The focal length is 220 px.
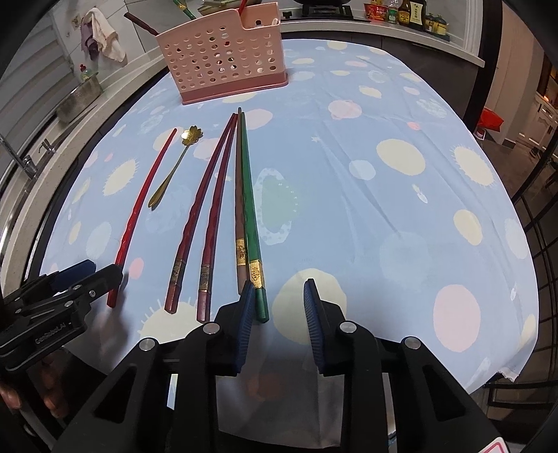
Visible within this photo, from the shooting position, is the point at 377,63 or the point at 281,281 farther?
the point at 377,63

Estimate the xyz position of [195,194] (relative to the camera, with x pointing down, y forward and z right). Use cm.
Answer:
(-3.6, 18.5, -7.7)

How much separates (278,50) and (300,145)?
18.4 centimetres

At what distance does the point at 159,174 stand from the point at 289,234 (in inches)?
6.71

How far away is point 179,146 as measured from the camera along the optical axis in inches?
9.08

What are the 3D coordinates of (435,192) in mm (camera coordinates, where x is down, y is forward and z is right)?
(-37, 153, 136)

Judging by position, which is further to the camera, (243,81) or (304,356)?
(243,81)

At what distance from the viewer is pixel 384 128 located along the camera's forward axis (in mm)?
199

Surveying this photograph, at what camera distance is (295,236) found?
150 mm

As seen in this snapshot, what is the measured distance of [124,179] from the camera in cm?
22.3

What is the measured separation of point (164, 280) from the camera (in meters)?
0.15

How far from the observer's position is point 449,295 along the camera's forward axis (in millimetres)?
112

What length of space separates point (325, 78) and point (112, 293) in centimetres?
40.0

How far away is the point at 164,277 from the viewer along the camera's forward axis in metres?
0.15

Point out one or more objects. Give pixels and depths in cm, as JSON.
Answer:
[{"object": "red chopstick", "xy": [137, 205], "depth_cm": 19.1}, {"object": "gold flower spoon", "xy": [174, 167], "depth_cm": 21.1}, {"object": "pink perforated utensil holder", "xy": [223, 59], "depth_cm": 23.1}, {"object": "brown chopstick", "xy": [239, 181], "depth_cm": 18.3}, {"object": "green chopstick", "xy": [249, 194], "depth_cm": 17.4}]

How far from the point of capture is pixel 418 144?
18.4cm

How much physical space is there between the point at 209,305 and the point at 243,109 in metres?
0.24

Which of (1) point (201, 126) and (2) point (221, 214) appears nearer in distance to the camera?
(2) point (221, 214)
